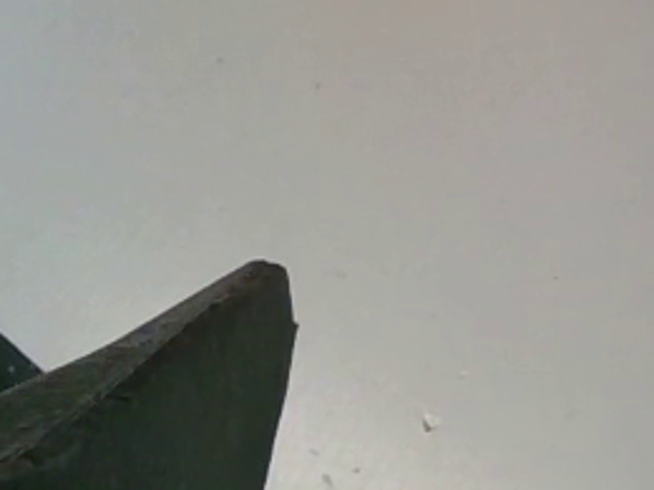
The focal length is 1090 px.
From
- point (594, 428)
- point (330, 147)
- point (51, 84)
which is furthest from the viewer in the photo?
point (51, 84)

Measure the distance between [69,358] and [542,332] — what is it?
0.164 metres

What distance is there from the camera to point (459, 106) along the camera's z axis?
13.95 inches

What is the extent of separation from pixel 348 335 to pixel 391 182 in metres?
0.052

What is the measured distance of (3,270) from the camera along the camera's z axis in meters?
0.415

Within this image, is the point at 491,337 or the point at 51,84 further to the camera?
the point at 51,84

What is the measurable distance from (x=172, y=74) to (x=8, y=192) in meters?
0.072

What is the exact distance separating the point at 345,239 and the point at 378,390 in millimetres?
50

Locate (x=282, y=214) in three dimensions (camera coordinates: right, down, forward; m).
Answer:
(-0.013, -0.011, 0.376)

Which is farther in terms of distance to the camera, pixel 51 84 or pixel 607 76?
pixel 51 84

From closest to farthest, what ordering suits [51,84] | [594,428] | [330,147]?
1. [594,428]
2. [330,147]
3. [51,84]

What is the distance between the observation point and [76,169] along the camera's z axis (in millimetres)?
407

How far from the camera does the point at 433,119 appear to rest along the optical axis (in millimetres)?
358

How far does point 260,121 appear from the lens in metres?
0.381

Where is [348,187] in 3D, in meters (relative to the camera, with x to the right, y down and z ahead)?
(0.008, -0.019, 0.368)

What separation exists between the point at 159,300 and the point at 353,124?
0.292 ft

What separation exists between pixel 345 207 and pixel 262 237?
0.031 metres

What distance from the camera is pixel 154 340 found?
0.117m

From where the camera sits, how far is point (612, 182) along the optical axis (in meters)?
0.334

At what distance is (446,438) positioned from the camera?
35.1 centimetres

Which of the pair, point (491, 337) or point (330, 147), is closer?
point (491, 337)

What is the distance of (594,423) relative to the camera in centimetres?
33.2

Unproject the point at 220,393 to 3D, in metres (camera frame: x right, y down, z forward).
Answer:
(-0.011, 0.016, 0.126)
